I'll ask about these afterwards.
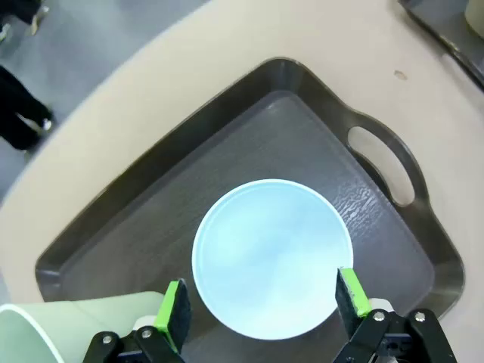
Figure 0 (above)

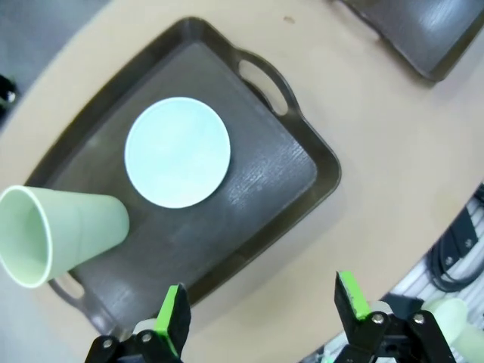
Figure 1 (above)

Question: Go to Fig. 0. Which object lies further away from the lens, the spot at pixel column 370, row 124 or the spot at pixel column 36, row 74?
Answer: The spot at pixel column 36, row 74

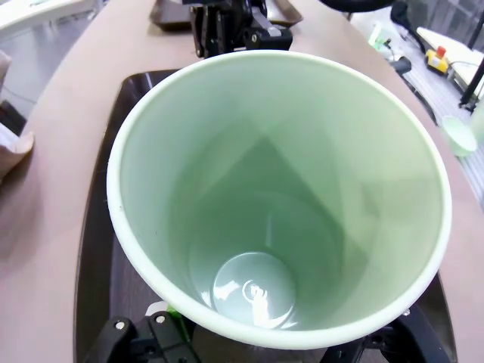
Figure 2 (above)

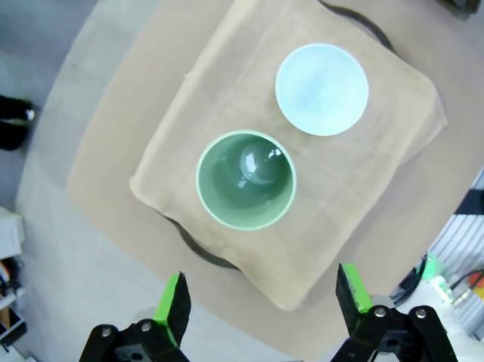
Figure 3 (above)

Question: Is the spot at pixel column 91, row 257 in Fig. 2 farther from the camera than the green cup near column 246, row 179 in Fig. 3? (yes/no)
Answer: No

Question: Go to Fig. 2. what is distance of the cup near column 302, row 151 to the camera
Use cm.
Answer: 13.6 centimeters

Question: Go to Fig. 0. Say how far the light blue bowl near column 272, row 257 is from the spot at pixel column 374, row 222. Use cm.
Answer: 10.3 centimeters

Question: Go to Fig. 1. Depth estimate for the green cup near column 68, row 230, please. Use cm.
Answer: 19.4 centimeters

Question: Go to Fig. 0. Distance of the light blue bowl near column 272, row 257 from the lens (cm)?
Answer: 18.8 centimeters

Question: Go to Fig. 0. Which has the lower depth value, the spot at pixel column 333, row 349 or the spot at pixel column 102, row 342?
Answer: The spot at pixel column 102, row 342

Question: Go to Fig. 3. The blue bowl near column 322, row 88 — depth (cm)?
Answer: 30.8 centimeters

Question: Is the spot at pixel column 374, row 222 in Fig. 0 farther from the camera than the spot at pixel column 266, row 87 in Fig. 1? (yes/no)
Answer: No

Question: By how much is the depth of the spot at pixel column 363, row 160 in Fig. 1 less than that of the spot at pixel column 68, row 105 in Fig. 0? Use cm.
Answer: 119.5 centimeters

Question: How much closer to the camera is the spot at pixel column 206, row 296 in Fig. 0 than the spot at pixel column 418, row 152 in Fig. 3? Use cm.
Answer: 16.9 centimeters

